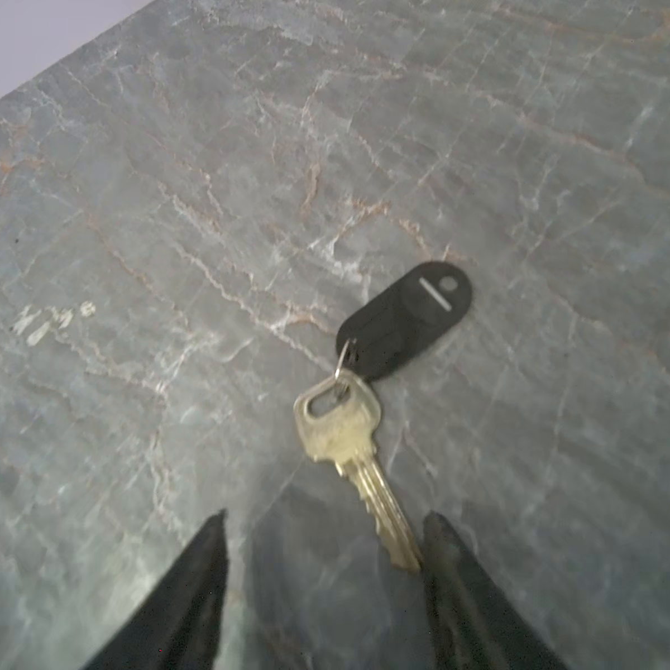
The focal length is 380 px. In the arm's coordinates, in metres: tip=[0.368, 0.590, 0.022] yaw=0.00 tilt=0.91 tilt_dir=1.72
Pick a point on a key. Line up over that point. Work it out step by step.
Key: at (338, 434)
Going straight down, the gripper lands at: (326, 533)
Offset right in the image: about 0.004 m
Offset up in the image: about 0.025 m
Image right, in the arm's axes = (cos(yaw), sin(yaw)) = (cos(0.00), sin(0.00)) = (1.000, 0.000)
Image up, in the arm's axes = (-sin(yaw), cos(yaw)) = (0.000, 1.000)
Move = offset right * image right + offset up * image up = 0.004 * (1.000, 0.000) + 0.025 * (0.000, 1.000) = (0.004, 0.025) m
Goal = tip + move = (0.368, 0.590) + (0.004, 0.025) = (0.372, 0.615) m
Distance to move = sqrt(0.004^2 + 0.025^2) = 0.025 m
Lined up to begin with (within 0.02 m)? 0.025 >= 0.02, so no
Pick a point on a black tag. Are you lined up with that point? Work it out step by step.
Black tag: at (413, 312)
Going straight down, the gripper lands at: (326, 533)
Offset right in the image: about 0.030 m
Offset up in the image: about 0.059 m
Image right, in the arm's axes = (cos(yaw), sin(yaw)) = (cos(0.00), sin(0.00)) = (1.000, 0.000)
Image up, in the arm's axes = (-sin(yaw), cos(yaw)) = (0.000, 1.000)
Move = offset right * image right + offset up * image up = 0.030 * (1.000, 0.000) + 0.059 * (0.000, 1.000) = (0.030, 0.059) m
Goal = tip + move = (0.368, 0.590) + (0.030, 0.059) = (0.398, 0.649) m
Distance to move = sqrt(0.030^2 + 0.059^2) = 0.066 m
Lined up (within 0.02 m)? 0.066 >= 0.02, so no
